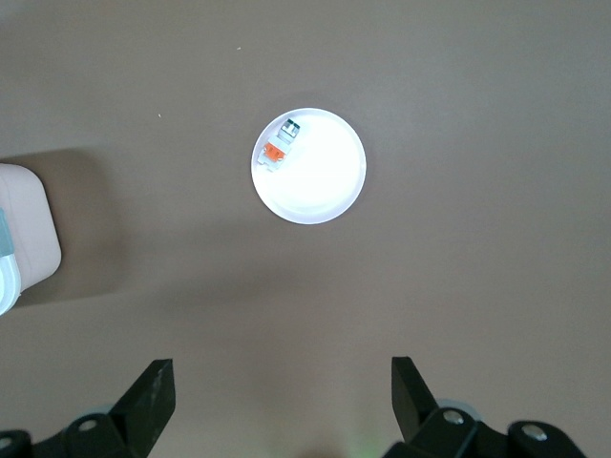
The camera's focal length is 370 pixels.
Estimate how far the surface at <335, 87> lies from the surface at <241, 192> in the physical scene.
(a) 22.9 cm
(b) 11.0 cm
a
how far away is the surface at <532, 81> from the camera in this shot
(a) 26.8 cm
(b) 58.0 cm
b
Out of the surface at <483, 343> and the surface at <17, 201>, which is closer in?
(a) the surface at <483, 343>
(b) the surface at <17, 201>
b
Could you tell me how far apart the surface at <532, 81> and the surface at <451, 134> really are?
(a) 14.8 cm
(b) 21.1 cm
a
How far is the surface at <451, 134> from where the picture was taken?
(a) 59.7 cm
(b) 41.6 cm
(c) 85.6 cm
a
Looking at this photo, what's the depth of the surface at <241, 192>?
(a) 43.1 cm
(b) 30.0 cm
(c) 61.9 cm
c
What's the camera's distance to the surface at <450, 141>?
(a) 102.2 cm
(b) 35.1 cm
(c) 59.9 cm
c
So how far away from us is the surface at <335, 87> in this picture?
(a) 10.6 cm
(b) 58.9 cm
(c) 18.7 cm
(d) 33.2 cm
b
